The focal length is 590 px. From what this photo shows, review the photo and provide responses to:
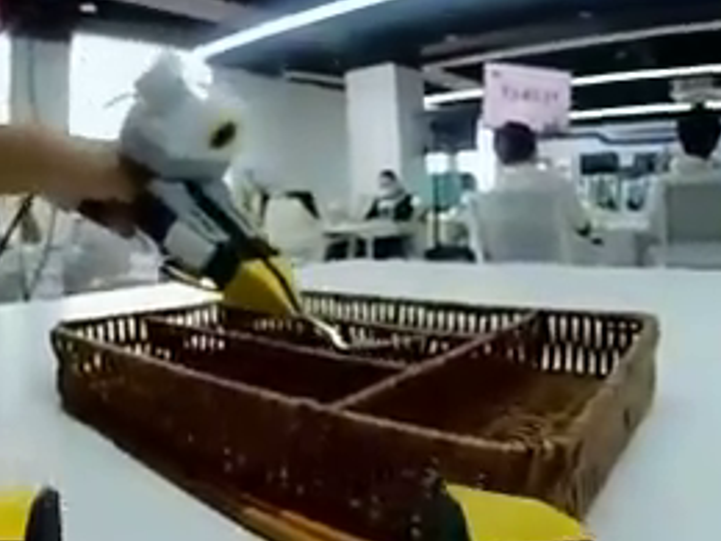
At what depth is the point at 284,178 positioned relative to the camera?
18.764ft

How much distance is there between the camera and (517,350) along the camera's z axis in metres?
0.378

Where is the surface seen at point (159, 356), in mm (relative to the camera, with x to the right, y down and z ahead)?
(-149, 66, 420)

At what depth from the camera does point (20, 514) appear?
8.5 centimetres

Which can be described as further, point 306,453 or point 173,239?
point 173,239

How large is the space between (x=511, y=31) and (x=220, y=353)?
5.196 m

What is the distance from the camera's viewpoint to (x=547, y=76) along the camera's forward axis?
9.548 feet

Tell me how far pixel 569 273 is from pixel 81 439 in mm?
935

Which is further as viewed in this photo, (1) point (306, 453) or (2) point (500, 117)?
(2) point (500, 117)

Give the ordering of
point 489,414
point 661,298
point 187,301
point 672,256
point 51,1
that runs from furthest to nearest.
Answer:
1. point 51,1
2. point 672,256
3. point 187,301
4. point 661,298
5. point 489,414

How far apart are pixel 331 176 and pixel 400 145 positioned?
840 millimetres

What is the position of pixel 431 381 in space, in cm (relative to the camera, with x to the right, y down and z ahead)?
(3.6, 5.5, 28.9)

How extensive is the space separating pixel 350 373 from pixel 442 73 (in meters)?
5.701

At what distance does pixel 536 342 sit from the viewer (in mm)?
405

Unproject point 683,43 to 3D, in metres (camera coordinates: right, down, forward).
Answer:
(2.959, -1.891, 4.355)

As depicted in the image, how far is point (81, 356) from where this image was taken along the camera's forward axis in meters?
0.331

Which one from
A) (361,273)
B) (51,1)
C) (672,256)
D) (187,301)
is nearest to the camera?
(187,301)

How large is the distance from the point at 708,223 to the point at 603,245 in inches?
18.70

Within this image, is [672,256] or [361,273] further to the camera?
[672,256]

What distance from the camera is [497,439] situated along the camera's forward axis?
0.969 ft

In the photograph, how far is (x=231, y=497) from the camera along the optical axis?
23.5 cm

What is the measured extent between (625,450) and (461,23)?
16.923 feet

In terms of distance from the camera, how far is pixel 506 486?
0.175 m
